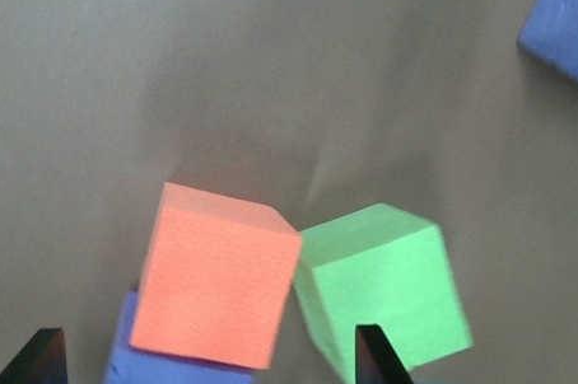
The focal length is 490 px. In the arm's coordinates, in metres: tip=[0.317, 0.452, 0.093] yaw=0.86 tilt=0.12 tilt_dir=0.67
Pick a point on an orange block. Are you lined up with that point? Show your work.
Orange block: at (222, 258)
Going straight down, the gripper lands at: (205, 289)
Offset right in the picture ≈ 0.007 m
Offset up in the picture ≈ 0.012 m
Picture right, in the arm's axes = (cos(yaw), sin(yaw)) = (cos(0.86), sin(0.86)) = (0.652, 0.758)
Picture up, in the arm's axes = (-sin(yaw), cos(yaw)) = (-0.758, 0.652)
Move = offset right × picture right + offset up × picture up = 0.007 × (0.652, 0.758) + 0.012 × (-0.758, 0.652) = (-0.005, 0.013) m
New position = tip + move = (0.317, 0.452) + (-0.005, 0.013) = (0.312, 0.465) m
Distance to move = √((-0.005)² + 0.013²) = 0.014 m
Lined up (within 0.02 m)? 0.014 < 0.02, so yes
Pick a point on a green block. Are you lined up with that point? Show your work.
Green block: at (372, 267)
Going straight down, the gripper lands at: (205, 289)
Offset right in the picture ≈ 0.072 m
Offset up in the picture ≈ 0.002 m
Picture right, in the arm's axes = (cos(yaw), sin(yaw)) = (cos(0.86), sin(0.86)) = (0.652, 0.758)
Picture up, in the arm's axes = (-sin(yaw), cos(yaw)) = (-0.758, 0.652)
Move = offset right × picture right + offset up × picture up = 0.072 × (0.652, 0.758) + 0.002 × (-0.758, 0.652) = (0.045, 0.056) m
New position = tip + move = (0.317, 0.452) + (0.045, 0.056) = (0.362, 0.508) m
Distance to move = √(0.045² + 0.056²) = 0.072 m
Lined up (within 0.02 m)? 0.072 ≥ 0.02, so no
